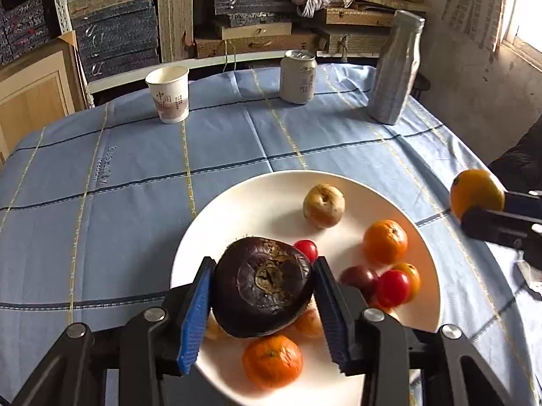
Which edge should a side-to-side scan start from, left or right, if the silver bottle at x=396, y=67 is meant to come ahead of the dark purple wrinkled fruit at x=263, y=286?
right
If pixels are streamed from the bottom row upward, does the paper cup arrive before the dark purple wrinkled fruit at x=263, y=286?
no
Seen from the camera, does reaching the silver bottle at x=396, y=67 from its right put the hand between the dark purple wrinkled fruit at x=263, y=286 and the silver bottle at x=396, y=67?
no
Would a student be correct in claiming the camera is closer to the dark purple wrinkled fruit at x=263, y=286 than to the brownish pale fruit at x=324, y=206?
yes
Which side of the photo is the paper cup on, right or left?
left
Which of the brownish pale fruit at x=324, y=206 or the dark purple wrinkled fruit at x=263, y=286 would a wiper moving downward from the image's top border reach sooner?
the brownish pale fruit
